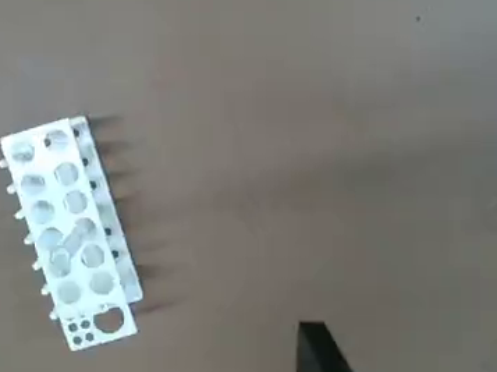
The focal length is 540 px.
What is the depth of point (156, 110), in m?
0.603
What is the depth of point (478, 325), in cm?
62.3
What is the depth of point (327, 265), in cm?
61.9
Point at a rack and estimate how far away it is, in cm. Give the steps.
Position in the image: (68, 229)
Edge pixels: (38, 125), (108, 343)
Apparent size = √((108 − 38)² + (343 − 125)²) = 229 px
Real size ≈ 22.6 cm
Distance = focal length × real size ÷ apparent size = 540 × 22.6 ÷ 229 = 53.3 cm
